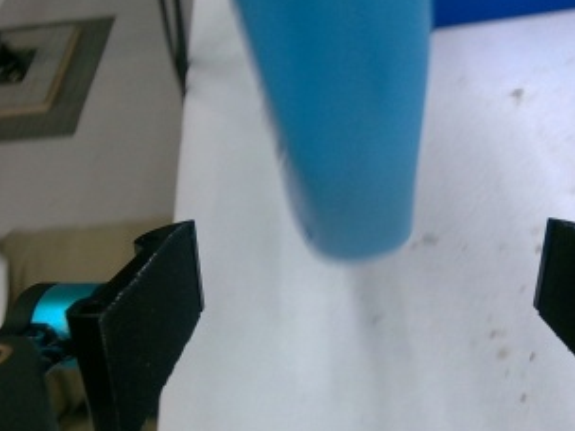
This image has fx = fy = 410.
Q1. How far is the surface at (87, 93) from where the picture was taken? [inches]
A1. About 60.6 in.

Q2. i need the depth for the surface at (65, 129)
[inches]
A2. About 57.2 in.

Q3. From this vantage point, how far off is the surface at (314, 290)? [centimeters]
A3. About 24.2 cm.

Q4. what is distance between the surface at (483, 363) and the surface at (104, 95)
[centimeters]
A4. About 159.7 cm.

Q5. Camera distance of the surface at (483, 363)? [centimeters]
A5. About 20.5 cm.

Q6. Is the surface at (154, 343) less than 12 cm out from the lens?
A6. Yes.

